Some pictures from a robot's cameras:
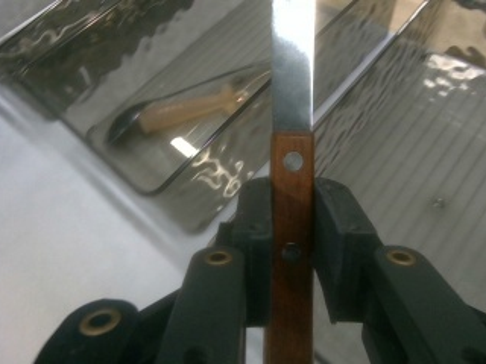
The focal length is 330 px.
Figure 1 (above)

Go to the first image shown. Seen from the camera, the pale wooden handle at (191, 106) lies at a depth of 0.278 m.
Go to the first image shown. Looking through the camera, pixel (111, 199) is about 0.270 m away.
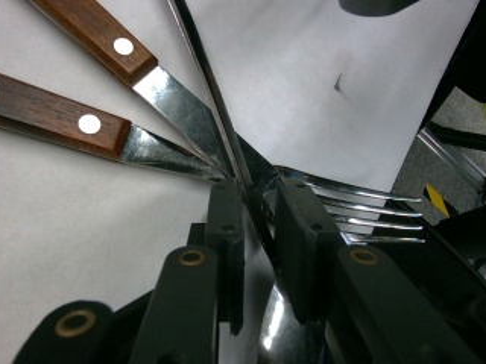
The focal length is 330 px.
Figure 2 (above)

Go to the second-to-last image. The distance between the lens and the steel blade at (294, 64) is 0.088 m.
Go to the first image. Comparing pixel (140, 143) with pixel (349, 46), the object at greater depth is pixel (140, 143).
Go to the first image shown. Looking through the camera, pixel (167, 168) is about 0.270 m away.
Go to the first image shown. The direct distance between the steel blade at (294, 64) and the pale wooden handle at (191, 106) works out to 0.201 m.
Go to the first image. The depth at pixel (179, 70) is 0.318 m.
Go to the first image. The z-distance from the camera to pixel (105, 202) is 0.269 m.
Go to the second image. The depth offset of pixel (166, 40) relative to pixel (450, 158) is -0.973 m.
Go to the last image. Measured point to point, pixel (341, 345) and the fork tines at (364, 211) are 0.063 m apart.
